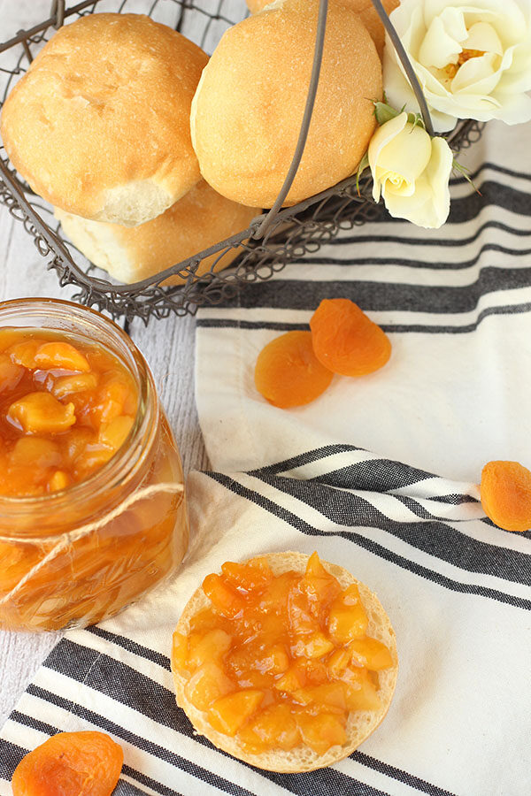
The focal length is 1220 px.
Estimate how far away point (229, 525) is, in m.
0.53
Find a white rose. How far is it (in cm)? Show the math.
Position in the image: (411, 172)
Endpoints: (389, 119), (434, 228)
Size in the image = sqrt((434 - 389)^2 + (228 - 119)^2) = 118 px
True size: about 4.6 cm
Distance = focal length * true size / size in the image = 1220 * 4.6 / 118 = 47.6 cm
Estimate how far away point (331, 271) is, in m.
0.59
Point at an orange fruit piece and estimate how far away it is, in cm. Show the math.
Position in the image: (290, 371)
Endpoints: (284, 334), (296, 405)
Size in the image = sqrt((296 - 284)^2 + (405 - 334)^2) = 72 px
True size: about 3.3 cm
Distance = focal length * true size / size in the image = 1220 * 3.3 / 72 = 55.9 cm
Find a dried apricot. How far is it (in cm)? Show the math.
Position in the image: (348, 339)
Endpoints: (316, 309), (380, 367)
Size in the image = sqrt((380 - 316)^2 + (367 - 309)^2) = 86 px
True size: about 3.9 cm
Distance = focal length * true size / size in the image = 1220 * 3.9 / 86 = 55.3 cm
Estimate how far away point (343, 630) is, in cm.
46.4
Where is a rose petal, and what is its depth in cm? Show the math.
Position in the image: (427, 192)
Endpoints: (411, 221), (449, 147)
Size in the image = sqrt((449 - 411)^2 + (221 - 147)^2) = 83 px
True size: about 3.3 cm
Distance = focal length * true size / size in the image = 1220 * 3.3 / 83 = 48.5 cm
